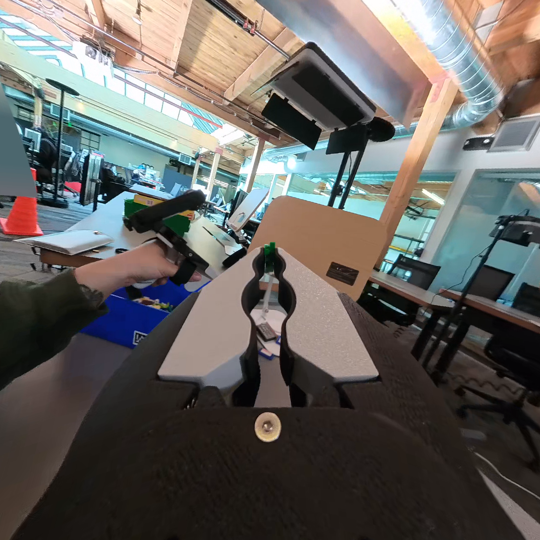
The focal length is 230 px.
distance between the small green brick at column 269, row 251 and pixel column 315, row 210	0.53 m
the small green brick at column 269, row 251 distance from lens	0.13 m
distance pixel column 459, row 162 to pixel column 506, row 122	0.57 m
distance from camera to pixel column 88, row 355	0.38 m
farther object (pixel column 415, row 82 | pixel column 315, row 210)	Pixel column 415, row 82
